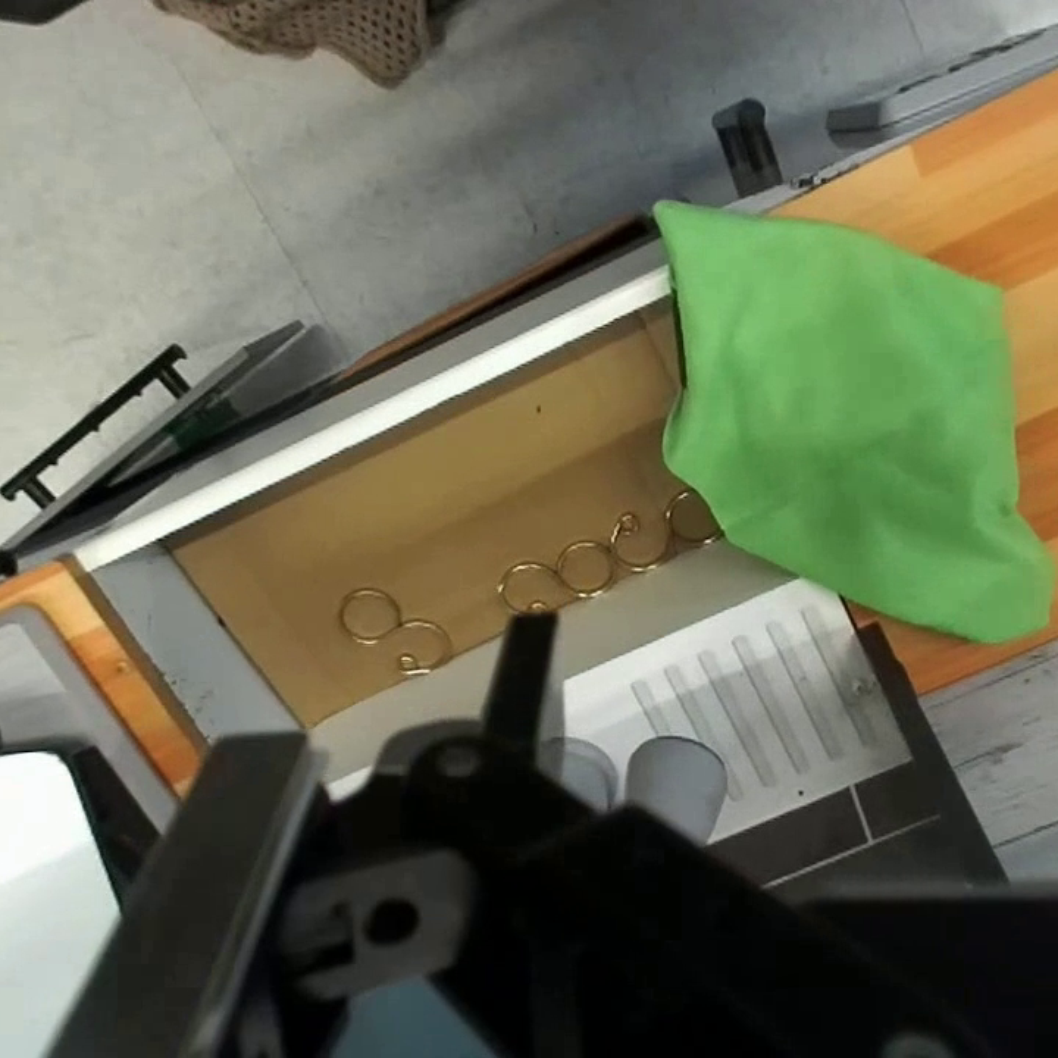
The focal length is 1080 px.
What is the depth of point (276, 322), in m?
1.08
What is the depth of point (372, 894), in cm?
11.1
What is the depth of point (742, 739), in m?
0.57
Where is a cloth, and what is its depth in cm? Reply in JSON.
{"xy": [844, 397], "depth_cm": 48.7}
